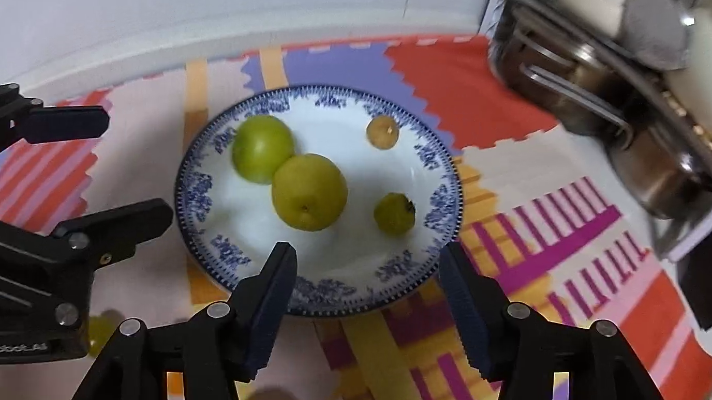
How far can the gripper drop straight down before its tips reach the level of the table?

The tool tip's height over the table is 74 mm.

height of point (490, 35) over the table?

Point (490, 35) is 42 mm above the table.

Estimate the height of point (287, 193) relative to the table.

Point (287, 193) is 36 mm above the table.

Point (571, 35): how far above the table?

Relative to the table, the height of point (571, 35) is 114 mm.

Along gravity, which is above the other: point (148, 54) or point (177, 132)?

The one that's higher is point (148, 54).

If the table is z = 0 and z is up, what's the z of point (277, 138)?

Point (277, 138) is 39 mm above the table.

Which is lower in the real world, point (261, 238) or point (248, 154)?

The one that's lower is point (261, 238).

